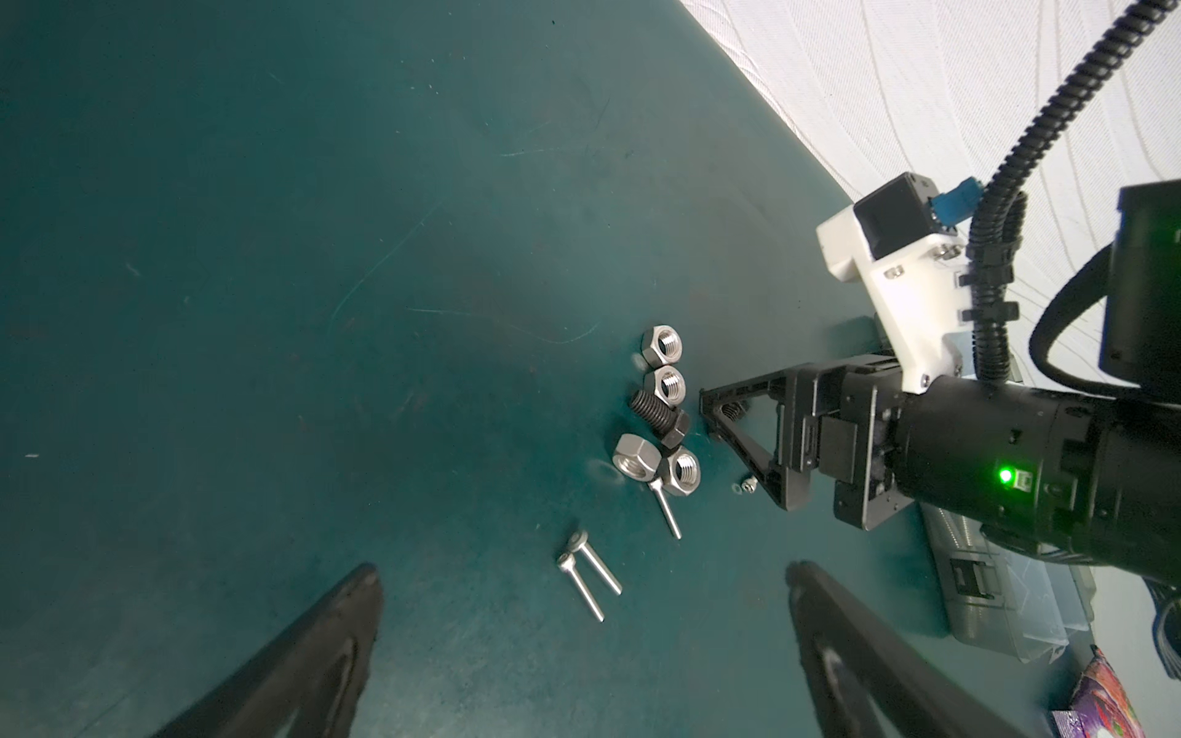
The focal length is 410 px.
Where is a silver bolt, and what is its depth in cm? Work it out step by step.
Position in the image: (568, 557)
Edges: (562, 554), (592, 613)
Size in the image = √((592 − 562)² + (613 − 554)²) = 66 px
Actual size ≈ 3.2 cm
Distance = focal length × actual size / size in the image = 410 × 3.2 / 66 = 19.9 cm
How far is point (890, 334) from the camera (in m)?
0.180
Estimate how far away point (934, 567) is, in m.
0.374
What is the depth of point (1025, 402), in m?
0.156
